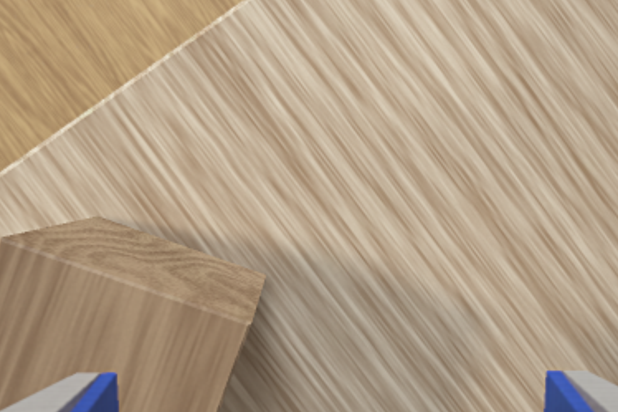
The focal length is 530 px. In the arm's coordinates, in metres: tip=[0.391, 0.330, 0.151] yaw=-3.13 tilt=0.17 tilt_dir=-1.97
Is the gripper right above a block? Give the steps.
Block: at (124, 328)
Where the gripper would land: (313, 281)
Offset right in the picture ≈ -0.043 m
Offset up in the picture ≈ 0.002 m
Picture right, in the arm's axes = (cos(yaw), sin(yaw)) = (cos(-3.13), sin(-3.13)) = (-1.000, -0.012)
Picture up, in the arm's axes = (-sin(yaw), cos(yaw)) = (0.012, -1.000)
Move = offset right × picture right + offset up × picture up = -0.043 × (-1.000, -0.012) + 0.002 × (0.012, -1.000) = (0.043, -0.001) m
New position = tip + move = (0.391, 0.330) + (0.043, -0.001) = (0.434, 0.329) m
Length of the move = √(0.043² + (-0.001)²) = 0.043 m
Lined up (within 0.02 m)? 0.043 ≥ 0.02, so no
